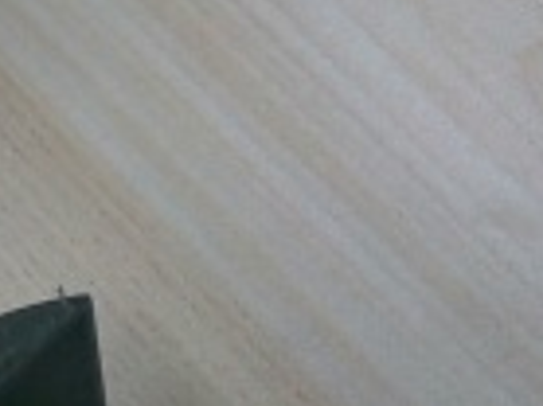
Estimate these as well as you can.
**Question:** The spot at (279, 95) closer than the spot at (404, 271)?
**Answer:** No.

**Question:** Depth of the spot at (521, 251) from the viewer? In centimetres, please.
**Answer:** About 11.9 centimetres.

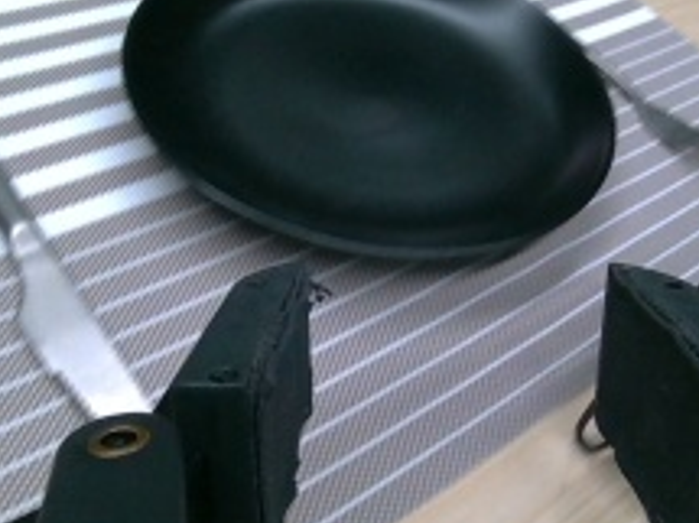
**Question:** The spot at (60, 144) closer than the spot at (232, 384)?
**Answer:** No.

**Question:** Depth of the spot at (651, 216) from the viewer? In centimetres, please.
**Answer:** About 30.6 centimetres.

